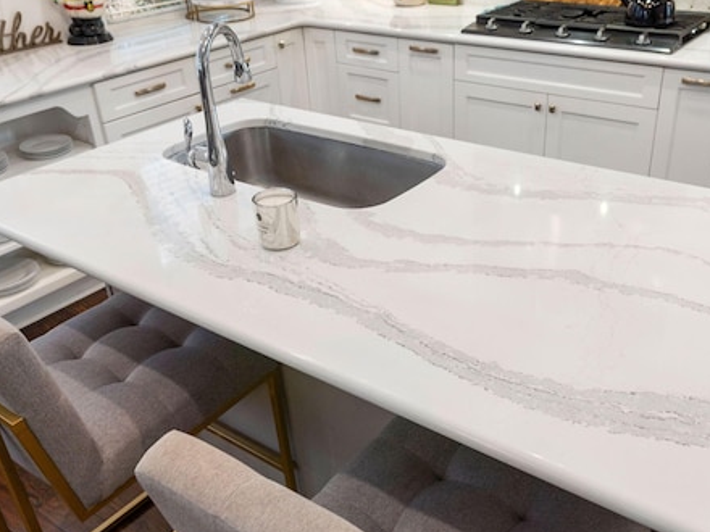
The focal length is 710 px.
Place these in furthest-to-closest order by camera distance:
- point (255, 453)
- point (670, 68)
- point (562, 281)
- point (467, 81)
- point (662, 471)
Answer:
point (467, 81) → point (670, 68) → point (255, 453) → point (562, 281) → point (662, 471)

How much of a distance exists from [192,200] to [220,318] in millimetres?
495

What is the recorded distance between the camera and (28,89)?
259 cm

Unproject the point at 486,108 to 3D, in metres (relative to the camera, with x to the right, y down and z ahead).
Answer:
(0.60, -0.72, 3.24)

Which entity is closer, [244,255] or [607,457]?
[607,457]

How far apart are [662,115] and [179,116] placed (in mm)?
2040

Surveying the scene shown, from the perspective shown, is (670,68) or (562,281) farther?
(670,68)

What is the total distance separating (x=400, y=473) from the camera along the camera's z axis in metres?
1.20

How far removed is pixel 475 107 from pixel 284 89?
105cm

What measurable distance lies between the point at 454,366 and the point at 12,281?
2.22 m

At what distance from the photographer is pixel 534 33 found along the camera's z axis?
302 centimetres

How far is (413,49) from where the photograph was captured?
3.33 metres

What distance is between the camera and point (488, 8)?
369cm

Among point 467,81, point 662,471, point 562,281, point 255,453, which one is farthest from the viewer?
point 467,81

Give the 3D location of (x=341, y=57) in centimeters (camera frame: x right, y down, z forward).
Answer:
(-7, -108, 364)

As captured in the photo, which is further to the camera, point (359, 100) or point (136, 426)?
point (359, 100)

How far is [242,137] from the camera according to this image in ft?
6.84

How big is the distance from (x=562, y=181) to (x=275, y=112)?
0.93m

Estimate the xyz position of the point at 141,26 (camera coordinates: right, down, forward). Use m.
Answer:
(-1.10, -1.23, 3.66)

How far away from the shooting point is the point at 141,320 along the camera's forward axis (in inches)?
65.4

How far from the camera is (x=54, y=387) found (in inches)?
46.7

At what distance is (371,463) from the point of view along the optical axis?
48.3 inches

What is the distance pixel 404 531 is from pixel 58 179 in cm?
118
